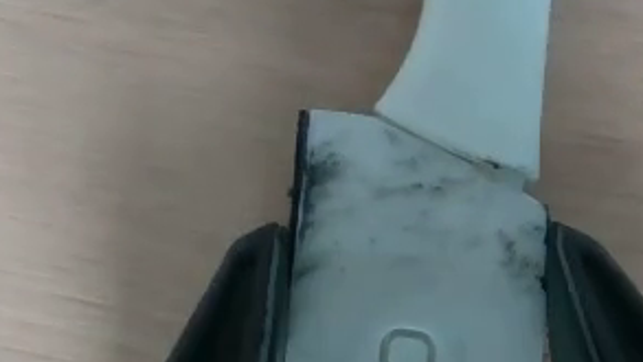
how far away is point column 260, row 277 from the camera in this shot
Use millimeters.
That's 111 millimeters.

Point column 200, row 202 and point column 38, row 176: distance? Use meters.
Straight line: 0.03 meters.

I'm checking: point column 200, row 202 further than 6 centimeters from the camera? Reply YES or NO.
YES

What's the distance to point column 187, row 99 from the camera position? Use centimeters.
About 15 centimeters from the camera.

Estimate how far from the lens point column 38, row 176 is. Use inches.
Maybe 6 inches.

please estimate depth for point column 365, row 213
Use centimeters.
Roughly 12 centimeters from the viewpoint.

